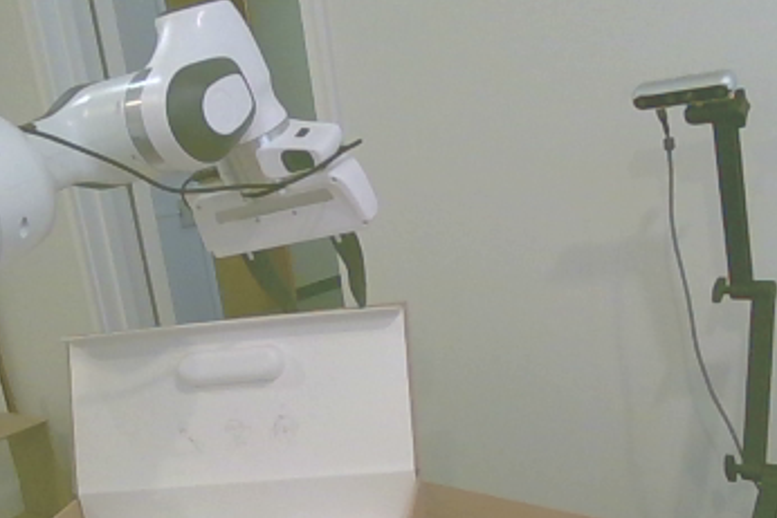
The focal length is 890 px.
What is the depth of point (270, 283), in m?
0.984
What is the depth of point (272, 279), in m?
0.979
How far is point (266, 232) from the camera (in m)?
0.935
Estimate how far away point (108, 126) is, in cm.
77.8
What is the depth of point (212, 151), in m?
0.774
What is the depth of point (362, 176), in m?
0.891
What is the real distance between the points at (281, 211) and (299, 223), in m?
0.022
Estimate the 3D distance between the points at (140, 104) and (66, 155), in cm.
8.5
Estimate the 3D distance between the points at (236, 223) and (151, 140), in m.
0.186
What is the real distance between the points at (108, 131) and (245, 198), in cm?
17.3
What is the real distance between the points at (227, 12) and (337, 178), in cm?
18.0
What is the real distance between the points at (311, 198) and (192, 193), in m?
0.141
